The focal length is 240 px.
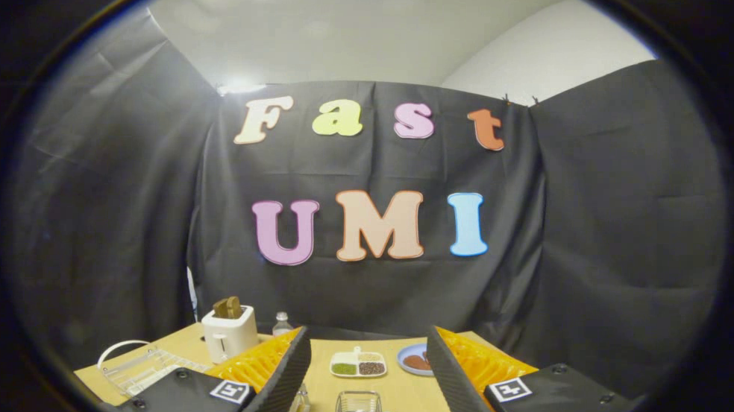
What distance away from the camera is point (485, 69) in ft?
5.682

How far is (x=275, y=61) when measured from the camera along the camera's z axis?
5.789ft

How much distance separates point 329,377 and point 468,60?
10.122 feet

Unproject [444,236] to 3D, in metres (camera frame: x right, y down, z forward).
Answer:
(0.329, 0.143, 0.986)

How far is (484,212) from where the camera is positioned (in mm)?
1014

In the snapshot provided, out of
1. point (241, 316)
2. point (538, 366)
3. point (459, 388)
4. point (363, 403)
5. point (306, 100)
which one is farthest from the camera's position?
point (306, 100)

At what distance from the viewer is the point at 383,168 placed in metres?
1.068

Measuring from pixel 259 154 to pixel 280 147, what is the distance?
107 millimetres

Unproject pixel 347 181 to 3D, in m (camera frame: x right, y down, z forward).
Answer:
(-0.085, -0.123, 1.047)

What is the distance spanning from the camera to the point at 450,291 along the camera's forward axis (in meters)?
0.904

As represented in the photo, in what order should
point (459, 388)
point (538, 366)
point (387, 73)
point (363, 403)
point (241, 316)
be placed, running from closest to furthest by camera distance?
1. point (459, 388)
2. point (363, 403)
3. point (241, 316)
4. point (538, 366)
5. point (387, 73)

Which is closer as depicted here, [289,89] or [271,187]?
[271,187]

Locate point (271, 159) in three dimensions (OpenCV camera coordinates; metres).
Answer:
(-0.441, -0.255, 1.059)

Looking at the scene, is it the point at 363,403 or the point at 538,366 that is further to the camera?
the point at 538,366

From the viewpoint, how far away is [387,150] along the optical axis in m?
1.092

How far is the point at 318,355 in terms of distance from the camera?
0.620 metres

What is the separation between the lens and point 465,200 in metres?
1.030

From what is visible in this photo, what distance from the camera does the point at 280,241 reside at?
968 millimetres

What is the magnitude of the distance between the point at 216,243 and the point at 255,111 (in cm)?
80.4

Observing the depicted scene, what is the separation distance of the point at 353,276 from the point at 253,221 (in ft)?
1.674

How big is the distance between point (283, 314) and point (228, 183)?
768 millimetres

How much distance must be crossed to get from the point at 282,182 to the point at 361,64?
1894 mm

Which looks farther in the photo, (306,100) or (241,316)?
(306,100)
